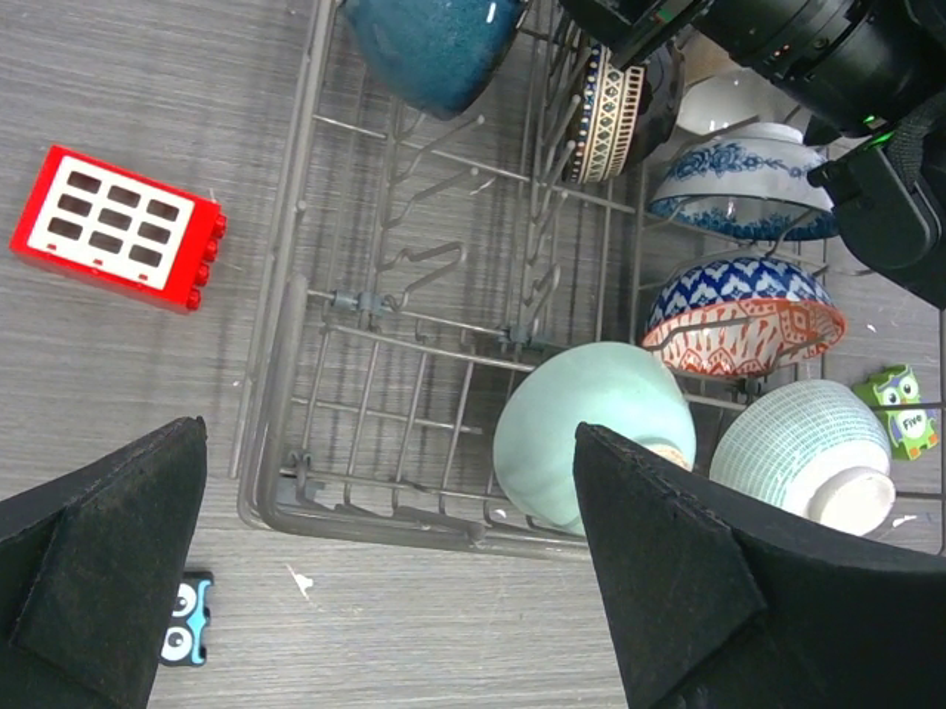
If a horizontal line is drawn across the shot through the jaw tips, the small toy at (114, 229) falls above it.
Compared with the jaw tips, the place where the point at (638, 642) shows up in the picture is lower.
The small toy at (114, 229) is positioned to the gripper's left.
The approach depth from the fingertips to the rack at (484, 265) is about 10 in.
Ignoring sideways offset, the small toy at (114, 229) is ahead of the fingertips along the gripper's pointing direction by 8 in.
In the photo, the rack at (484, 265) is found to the right of the gripper.
